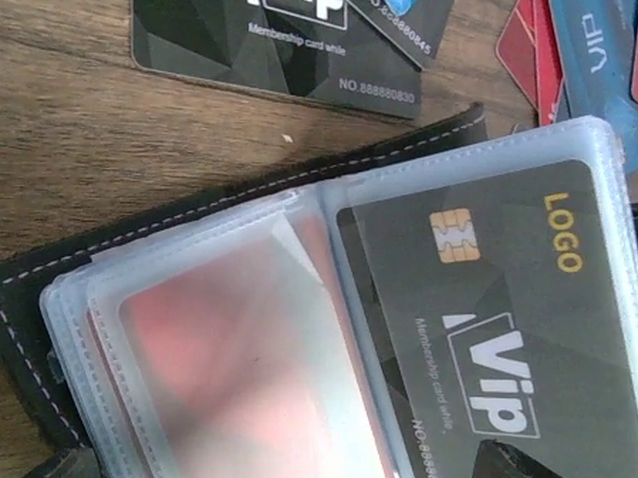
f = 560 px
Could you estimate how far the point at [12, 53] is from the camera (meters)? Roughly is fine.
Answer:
about 0.10 meters
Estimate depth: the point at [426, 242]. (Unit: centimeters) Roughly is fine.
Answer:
about 11 centimeters
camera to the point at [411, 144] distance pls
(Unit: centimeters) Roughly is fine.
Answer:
about 15 centimeters
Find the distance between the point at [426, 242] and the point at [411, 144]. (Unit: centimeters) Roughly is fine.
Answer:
about 5 centimeters
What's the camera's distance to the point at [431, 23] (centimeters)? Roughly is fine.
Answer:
about 17 centimeters
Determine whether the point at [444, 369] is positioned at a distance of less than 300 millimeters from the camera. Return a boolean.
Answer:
true
